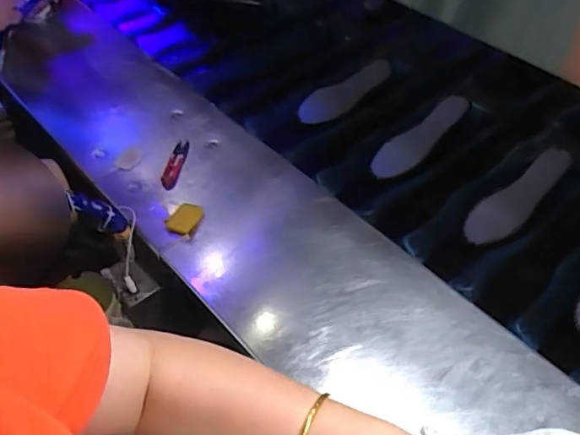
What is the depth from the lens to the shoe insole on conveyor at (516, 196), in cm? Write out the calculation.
Opposite edges: (466, 241), (571, 157)
True size across the line of sight ≈ 20.1 cm
Apparent size = √((571 − 466)² + (241 − 157)²) = 134 px
Focal length ≈ 520 px
Distance = focal length × true size ÷ apparent size = 520 × 20.1 ÷ 134 = 78.0 cm
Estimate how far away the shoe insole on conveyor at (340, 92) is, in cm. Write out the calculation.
Opposite edges: (298, 119), (391, 71)
True size across the line of sight ≈ 19.1 cm
Apparent size = √((391 − 298)² + (119 − 71)²) = 105 px
Distance = focal length × true size ÷ apparent size = 520 × 19.1 ÷ 105 = 94.6 cm
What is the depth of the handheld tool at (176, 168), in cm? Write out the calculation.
Opposite edges: (185, 140), (165, 190)
True size across the line of sight ≈ 8.4 cm
Apparent size = √((185 − 165)² + (190 − 140)²) = 54 px
Distance = focal length × true size ÷ apparent size = 520 × 8.4 ÷ 54 = 80.9 cm
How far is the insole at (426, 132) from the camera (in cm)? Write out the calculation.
Opposite edges: (372, 175), (469, 102)
True size across the line of sight ≈ 20.2 cm
Apparent size = √((469 − 372)² + (175 − 102)²) = 121 px
Distance = focal length × true size ÷ apparent size = 520 × 20.2 ÷ 121 = 86.8 cm
